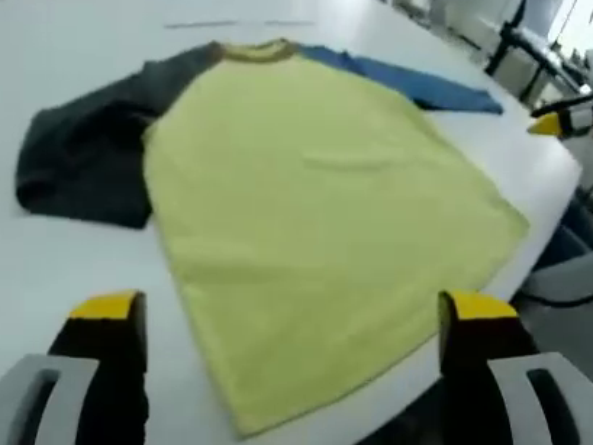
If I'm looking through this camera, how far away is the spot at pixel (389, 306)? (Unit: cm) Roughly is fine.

22 centimetres.

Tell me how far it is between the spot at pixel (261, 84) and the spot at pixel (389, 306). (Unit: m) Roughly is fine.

0.29 metres.

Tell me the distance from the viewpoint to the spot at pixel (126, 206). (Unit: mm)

217 millimetres.

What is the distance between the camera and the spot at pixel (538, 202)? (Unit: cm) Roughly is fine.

35 centimetres.

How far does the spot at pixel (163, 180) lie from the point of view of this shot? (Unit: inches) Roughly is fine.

9 inches.

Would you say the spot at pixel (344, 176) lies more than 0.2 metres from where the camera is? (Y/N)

Y.

